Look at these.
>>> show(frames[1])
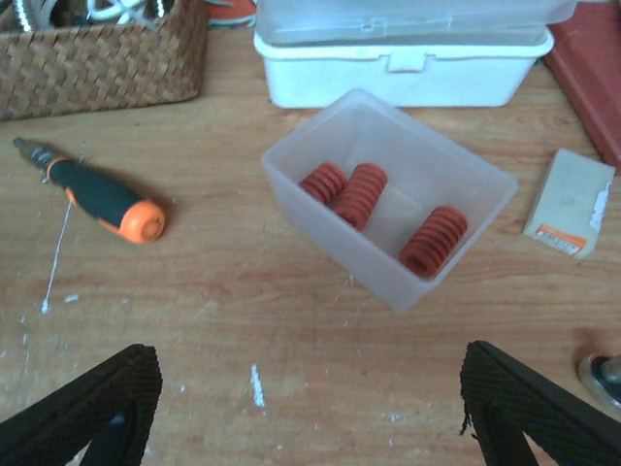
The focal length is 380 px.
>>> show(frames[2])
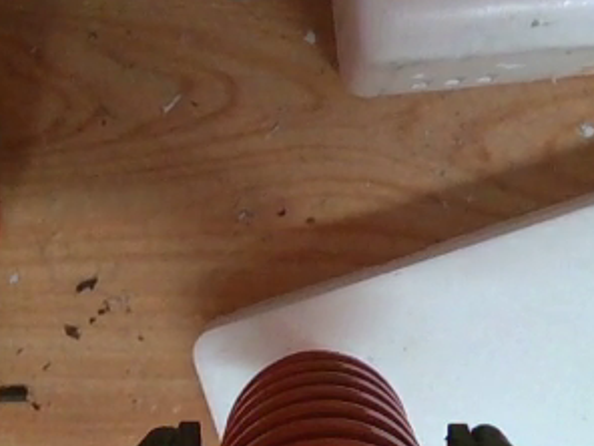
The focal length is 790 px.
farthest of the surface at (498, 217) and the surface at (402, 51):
The surface at (498, 217)
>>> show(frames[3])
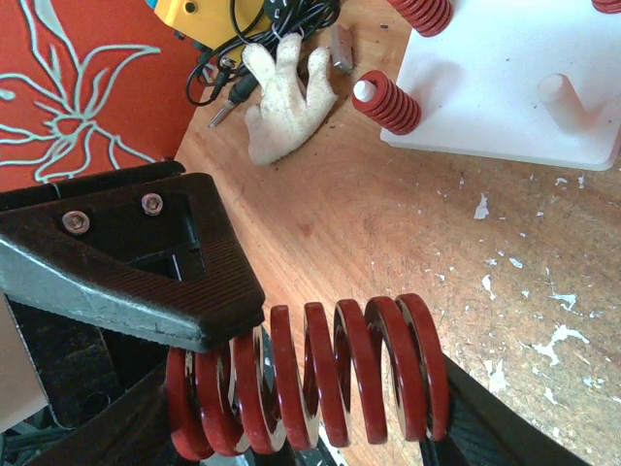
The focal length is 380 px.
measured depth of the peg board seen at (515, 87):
246 mm
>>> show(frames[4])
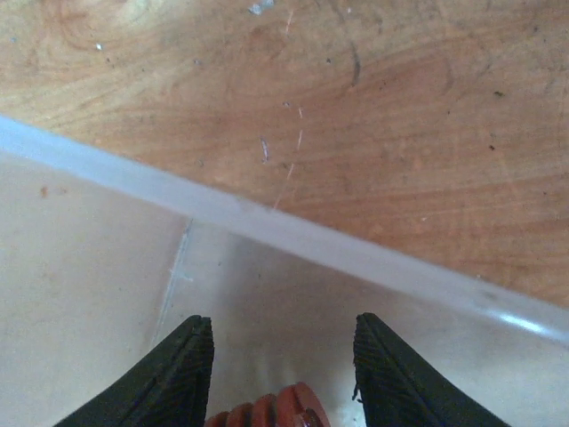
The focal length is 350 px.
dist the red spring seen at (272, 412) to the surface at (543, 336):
78 mm
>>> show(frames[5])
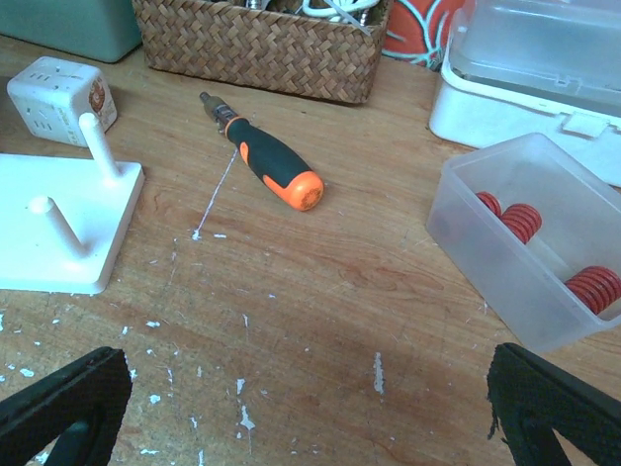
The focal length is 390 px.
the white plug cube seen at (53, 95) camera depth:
310 mm
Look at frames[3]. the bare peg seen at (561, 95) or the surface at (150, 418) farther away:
The bare peg seen at (561, 95)
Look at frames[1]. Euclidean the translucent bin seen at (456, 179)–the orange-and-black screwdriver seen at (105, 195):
268 mm
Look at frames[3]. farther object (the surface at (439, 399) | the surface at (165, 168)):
The surface at (165, 168)
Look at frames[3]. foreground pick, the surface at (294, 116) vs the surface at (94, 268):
The surface at (94, 268)
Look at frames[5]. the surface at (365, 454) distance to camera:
225 mm
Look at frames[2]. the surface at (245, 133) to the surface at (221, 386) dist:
53 mm
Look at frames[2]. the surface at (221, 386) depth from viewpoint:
157 mm
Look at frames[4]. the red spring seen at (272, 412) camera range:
99 mm
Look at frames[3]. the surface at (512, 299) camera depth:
241 mm
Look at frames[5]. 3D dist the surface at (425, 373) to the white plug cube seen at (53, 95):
360 mm
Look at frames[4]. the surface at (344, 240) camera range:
101 mm
